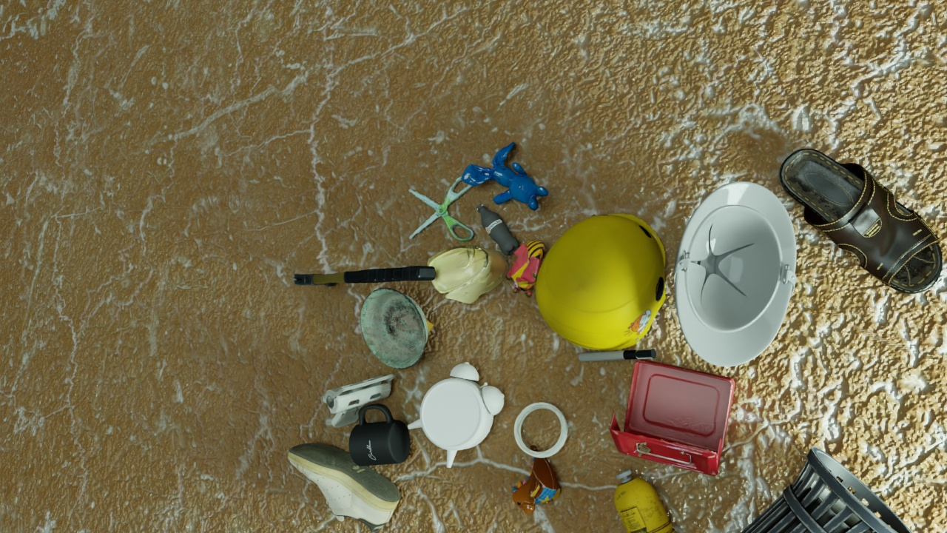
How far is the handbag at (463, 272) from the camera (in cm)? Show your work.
Opposite edges: (427, 265), (507, 265)
True size ≈ 14.2 cm
Apparent size = 507 - 427 = 80 px
Focal length ≈ 680 px
Distance from the camera = focal length × true size / apparent size = 680 × 14.2 / 80 = 120.7 cm
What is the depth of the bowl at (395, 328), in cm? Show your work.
Opposite edges: (394, 289), (394, 368)
True size ≈ 14.9 cm
Apparent size = 368 - 289 = 79 px
Distance from the camera = focal length × true size / apparent size = 680 × 14.9 / 79 = 128.3 cm
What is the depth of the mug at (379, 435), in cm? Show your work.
Opposite edges: (377, 403), (377, 465)
True size ≈ 11.5 cm
Apparent size = 465 - 403 = 62 px
Distance from the camera = focal length × true size / apparent size = 680 × 11.5 / 62 = 126.1 cm
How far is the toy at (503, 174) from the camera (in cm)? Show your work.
Opposite edges: (495, 153), (535, 210)
True size ≈ 12.4 cm
Apparent size = √((535 - 495)² + (210 - 153)²) = 70 px
Distance from the camera = focal length × true size / apparent size = 680 × 12.4 / 70 = 120.5 cm
